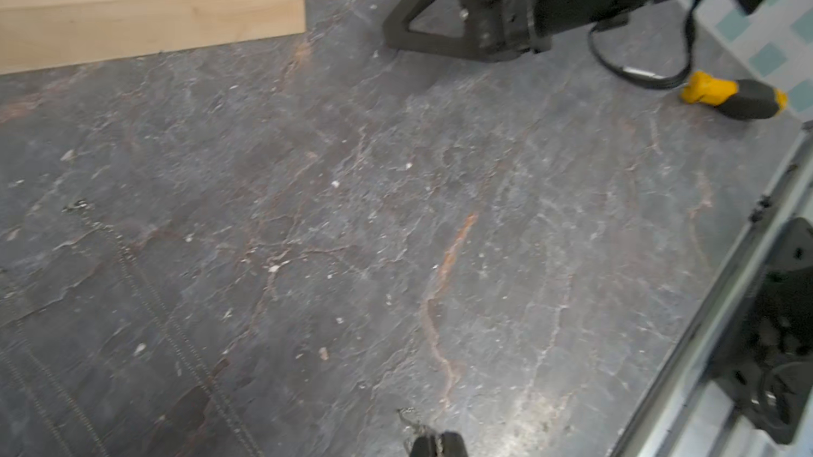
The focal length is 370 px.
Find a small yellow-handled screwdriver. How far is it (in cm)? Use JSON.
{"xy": [748, 100], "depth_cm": 36.0}
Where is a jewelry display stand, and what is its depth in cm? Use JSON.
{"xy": [10, 2], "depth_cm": 18.6}
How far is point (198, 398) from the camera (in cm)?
18.3
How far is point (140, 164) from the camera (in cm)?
21.2
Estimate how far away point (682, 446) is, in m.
0.244
